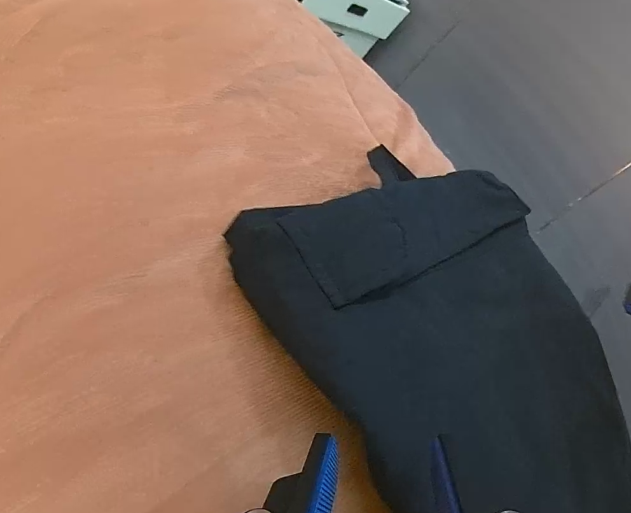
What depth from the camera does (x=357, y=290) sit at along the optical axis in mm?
166

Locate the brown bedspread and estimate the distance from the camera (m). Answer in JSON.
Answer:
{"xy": [91, 219], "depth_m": 0.156}

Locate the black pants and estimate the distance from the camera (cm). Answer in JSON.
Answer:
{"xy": [441, 335], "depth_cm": 17.7}

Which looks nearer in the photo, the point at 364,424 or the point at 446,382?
the point at 364,424

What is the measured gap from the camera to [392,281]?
0.176 m

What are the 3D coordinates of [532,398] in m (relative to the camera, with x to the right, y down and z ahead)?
(0.120, 0.076, 0.181)

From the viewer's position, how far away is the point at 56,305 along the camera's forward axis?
0.423 ft

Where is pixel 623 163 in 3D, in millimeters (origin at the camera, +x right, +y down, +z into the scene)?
(725, -279, 720)

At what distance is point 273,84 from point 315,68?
0.063m

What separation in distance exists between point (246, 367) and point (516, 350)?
0.148 metres

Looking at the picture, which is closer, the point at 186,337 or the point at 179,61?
the point at 186,337

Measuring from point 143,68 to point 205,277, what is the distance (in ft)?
0.517

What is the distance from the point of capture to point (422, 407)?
0.151 meters

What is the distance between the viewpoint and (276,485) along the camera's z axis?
0.087 meters

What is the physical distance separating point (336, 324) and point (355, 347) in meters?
0.012

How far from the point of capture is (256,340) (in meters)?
0.162

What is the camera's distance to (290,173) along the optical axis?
23.0 centimetres

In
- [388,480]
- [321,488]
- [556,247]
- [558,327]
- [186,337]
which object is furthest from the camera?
[556,247]

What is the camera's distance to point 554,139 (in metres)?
0.854
